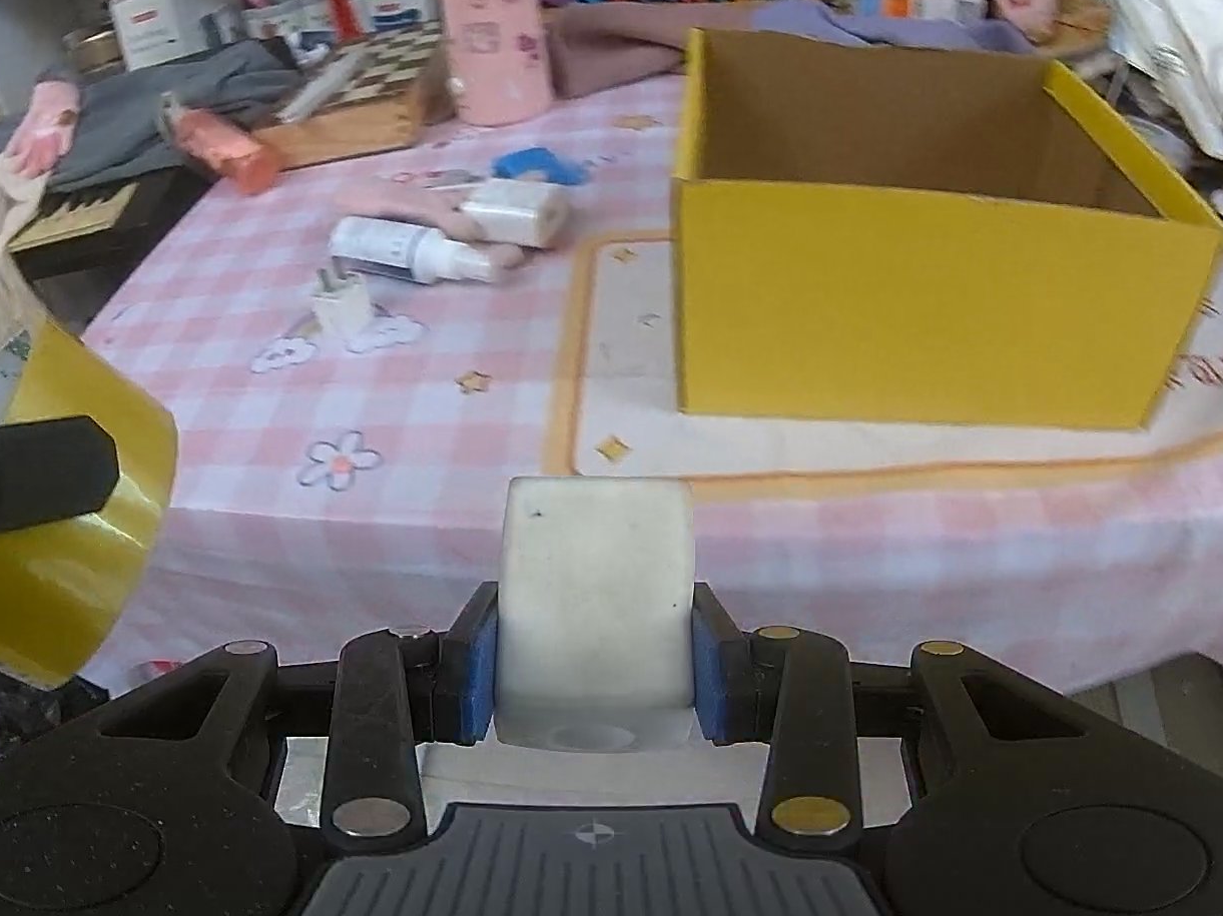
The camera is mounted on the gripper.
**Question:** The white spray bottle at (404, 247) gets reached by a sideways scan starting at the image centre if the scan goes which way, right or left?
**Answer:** left

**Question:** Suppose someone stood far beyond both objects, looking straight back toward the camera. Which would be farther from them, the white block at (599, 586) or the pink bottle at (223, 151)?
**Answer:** the white block

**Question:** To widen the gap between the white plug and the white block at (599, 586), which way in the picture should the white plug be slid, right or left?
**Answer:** left

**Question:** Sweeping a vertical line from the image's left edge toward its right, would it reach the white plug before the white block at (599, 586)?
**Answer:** yes

